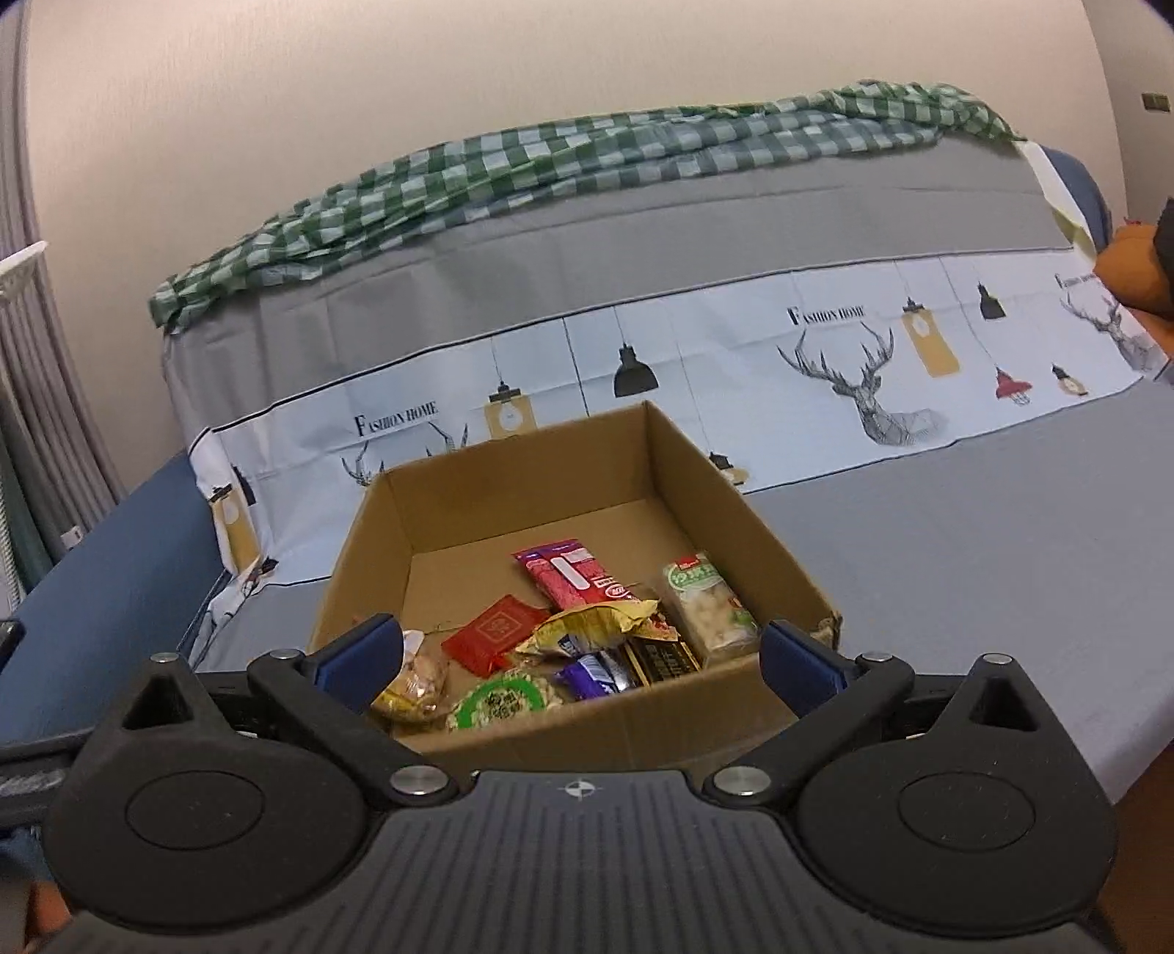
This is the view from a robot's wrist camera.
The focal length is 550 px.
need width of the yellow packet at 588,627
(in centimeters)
Somewhere near 3.2 centimeters.

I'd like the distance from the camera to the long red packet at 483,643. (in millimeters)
Depth: 411 millimeters.

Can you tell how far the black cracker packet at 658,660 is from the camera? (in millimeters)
Its depth is about 339 millimeters.

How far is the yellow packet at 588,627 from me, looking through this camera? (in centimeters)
35.3 centimeters from the camera.

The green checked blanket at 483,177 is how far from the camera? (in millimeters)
About 657 millimeters from the camera.

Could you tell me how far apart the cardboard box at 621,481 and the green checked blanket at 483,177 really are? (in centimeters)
46.8 centimeters or so.

